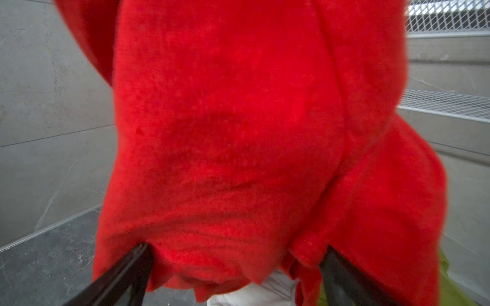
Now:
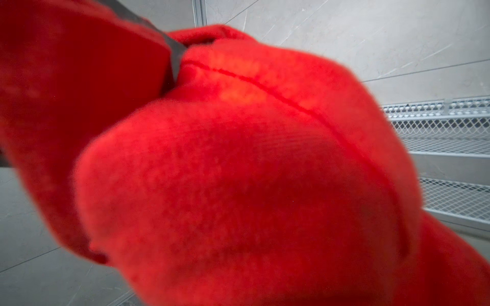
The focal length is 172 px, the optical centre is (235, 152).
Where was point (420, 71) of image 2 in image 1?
out of view
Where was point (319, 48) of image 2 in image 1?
out of view
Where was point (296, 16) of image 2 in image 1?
out of view
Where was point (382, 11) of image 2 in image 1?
out of view
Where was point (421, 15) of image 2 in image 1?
out of view
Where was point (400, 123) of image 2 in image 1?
[453, 21]
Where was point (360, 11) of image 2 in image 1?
out of view
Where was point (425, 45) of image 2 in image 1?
out of view
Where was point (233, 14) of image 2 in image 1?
out of view
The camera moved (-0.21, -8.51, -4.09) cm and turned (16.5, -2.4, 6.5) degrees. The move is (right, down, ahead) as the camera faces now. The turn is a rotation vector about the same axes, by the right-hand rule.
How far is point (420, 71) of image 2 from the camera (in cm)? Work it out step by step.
Match in image 1: out of view, so can't triangulate
Estimated depth ≈ 29.9 cm
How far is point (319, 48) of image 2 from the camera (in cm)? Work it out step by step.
Match in image 1: out of view, so can't triangulate
Estimated depth ≈ 40.1 cm
